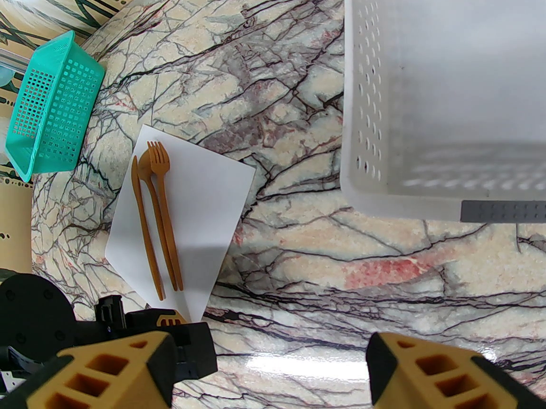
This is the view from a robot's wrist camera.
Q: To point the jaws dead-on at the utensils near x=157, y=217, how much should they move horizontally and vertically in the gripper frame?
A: left by 14cm / down by 12cm
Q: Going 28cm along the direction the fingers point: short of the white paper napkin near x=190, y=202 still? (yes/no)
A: no
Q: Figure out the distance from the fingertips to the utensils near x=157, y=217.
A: about 29cm
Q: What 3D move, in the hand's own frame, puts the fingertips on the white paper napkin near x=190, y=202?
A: left by 9cm / down by 10cm / forward by 22cm
